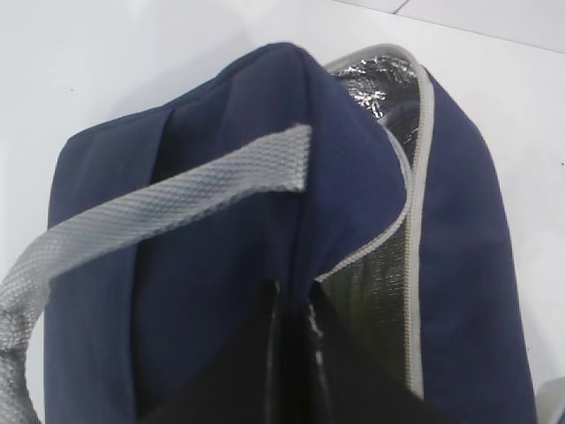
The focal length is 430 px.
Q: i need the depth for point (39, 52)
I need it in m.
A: The camera is 0.329 meters from point (39, 52).
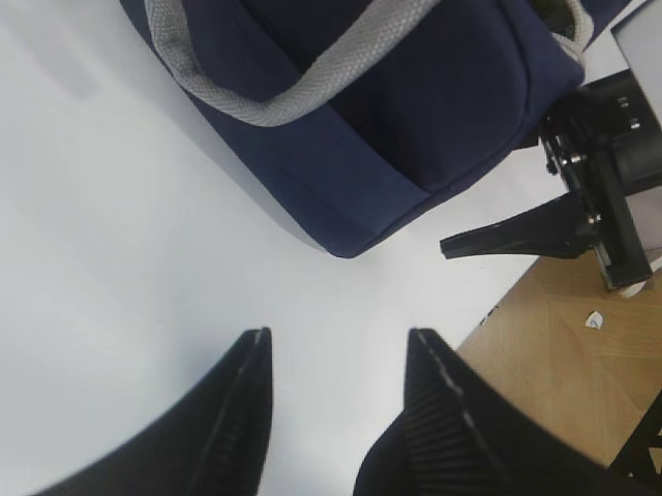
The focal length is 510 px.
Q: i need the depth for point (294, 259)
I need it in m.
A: The camera is 0.347 meters from point (294, 259).
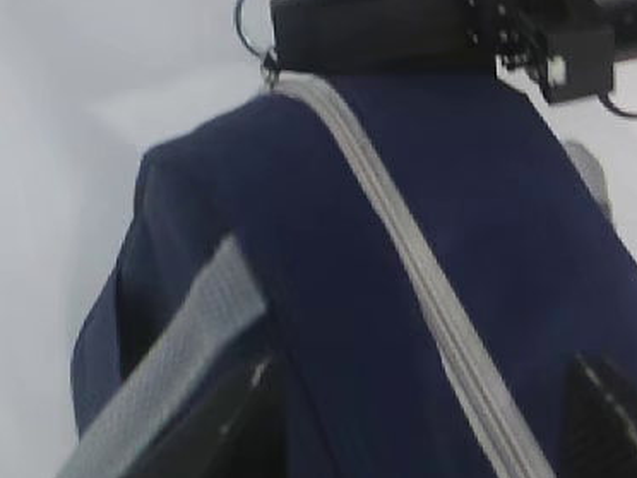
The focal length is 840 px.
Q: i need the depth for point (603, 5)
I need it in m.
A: The camera is 0.250 meters from point (603, 5).
